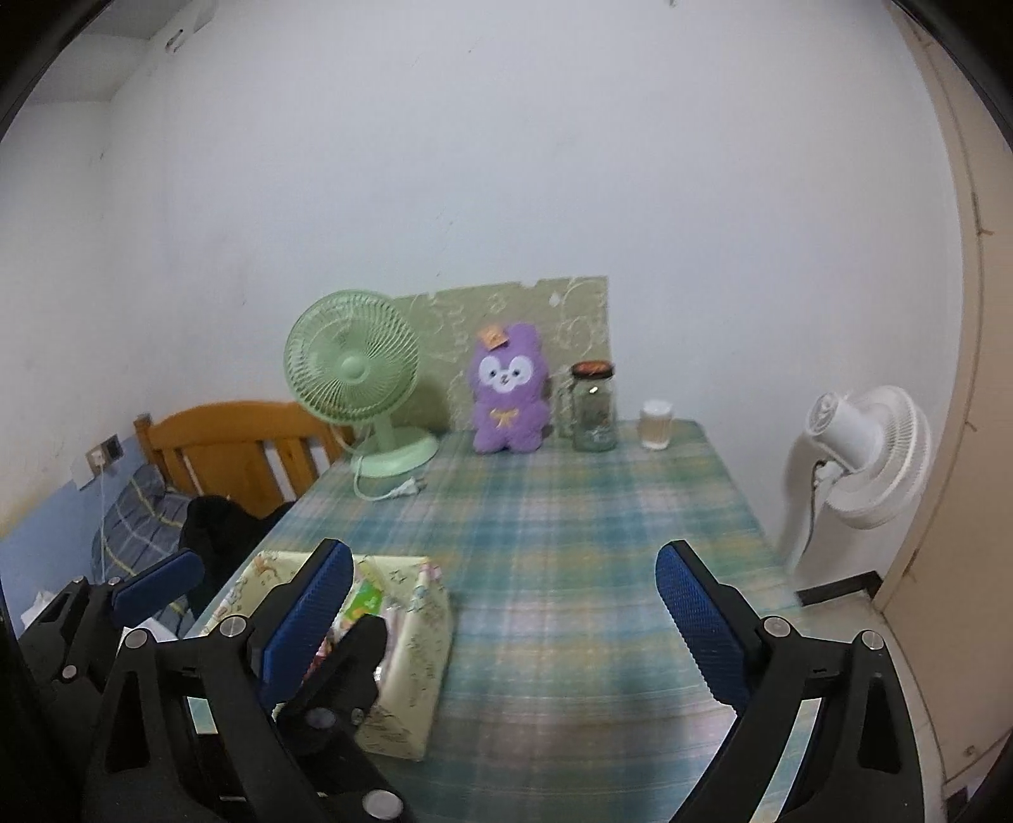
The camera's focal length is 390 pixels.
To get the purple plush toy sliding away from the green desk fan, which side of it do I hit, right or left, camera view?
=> Left.
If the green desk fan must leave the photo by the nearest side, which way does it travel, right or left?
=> Left.
